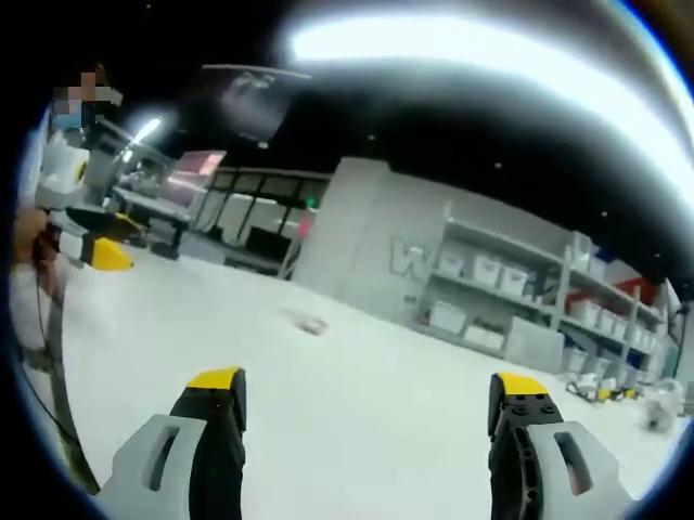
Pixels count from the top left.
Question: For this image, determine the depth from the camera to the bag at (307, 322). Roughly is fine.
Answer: Approx. 47 centimeters

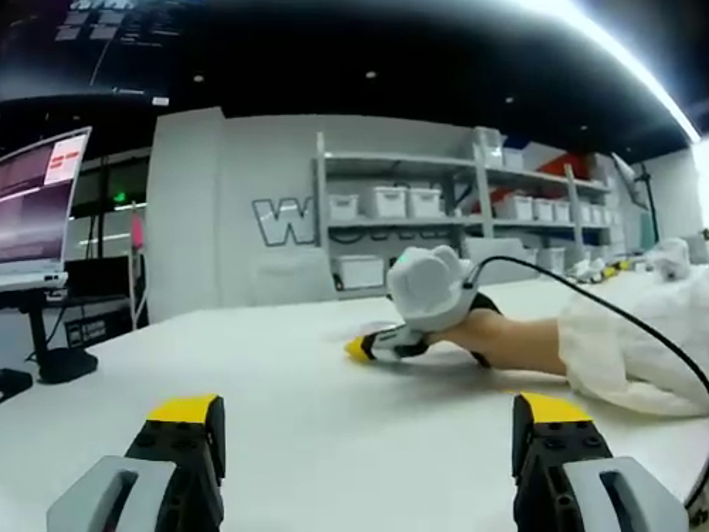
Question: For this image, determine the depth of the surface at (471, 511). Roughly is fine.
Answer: Approx. 10 centimeters

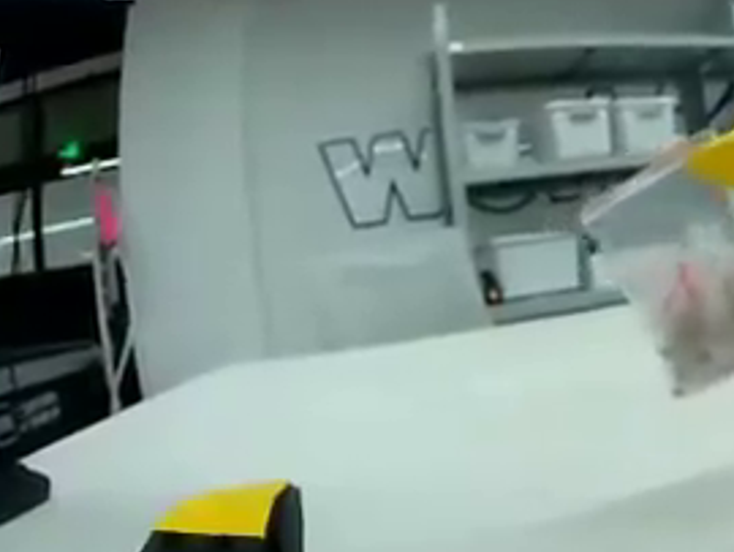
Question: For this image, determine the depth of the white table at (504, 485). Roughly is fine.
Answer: Approx. 33 centimeters

